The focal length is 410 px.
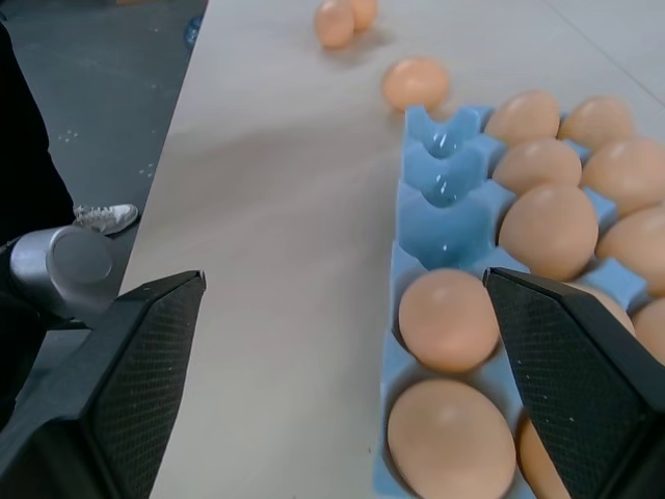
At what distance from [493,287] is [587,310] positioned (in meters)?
0.028

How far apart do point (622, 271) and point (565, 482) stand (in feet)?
0.436

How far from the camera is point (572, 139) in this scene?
241mm

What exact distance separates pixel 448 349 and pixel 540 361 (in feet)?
0.238

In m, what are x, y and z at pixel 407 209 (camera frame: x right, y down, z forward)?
(0.041, -0.020, 0.208)

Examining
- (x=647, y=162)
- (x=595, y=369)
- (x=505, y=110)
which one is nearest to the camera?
(x=595, y=369)

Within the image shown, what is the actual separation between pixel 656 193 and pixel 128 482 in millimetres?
247

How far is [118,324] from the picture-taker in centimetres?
6.8

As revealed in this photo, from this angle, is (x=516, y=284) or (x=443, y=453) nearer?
(x=516, y=284)

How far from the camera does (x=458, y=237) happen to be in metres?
0.212

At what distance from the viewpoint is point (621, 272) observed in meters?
0.169

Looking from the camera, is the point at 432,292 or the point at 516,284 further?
the point at 432,292

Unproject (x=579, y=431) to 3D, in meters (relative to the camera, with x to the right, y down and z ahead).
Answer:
(0.042, 0.030, 0.067)

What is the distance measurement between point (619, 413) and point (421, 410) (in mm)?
86

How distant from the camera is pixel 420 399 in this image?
0.464ft

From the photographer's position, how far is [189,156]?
1.006 ft

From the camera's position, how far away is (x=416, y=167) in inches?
9.50

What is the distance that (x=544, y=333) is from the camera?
0.077 m

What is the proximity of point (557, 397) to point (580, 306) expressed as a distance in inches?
0.67

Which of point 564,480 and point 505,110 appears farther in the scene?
point 505,110

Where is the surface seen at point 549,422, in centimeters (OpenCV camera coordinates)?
(4.1, 3.2, 7.5)

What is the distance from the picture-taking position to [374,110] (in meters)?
0.327

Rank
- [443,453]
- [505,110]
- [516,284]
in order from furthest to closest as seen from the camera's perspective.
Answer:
[505,110]
[443,453]
[516,284]
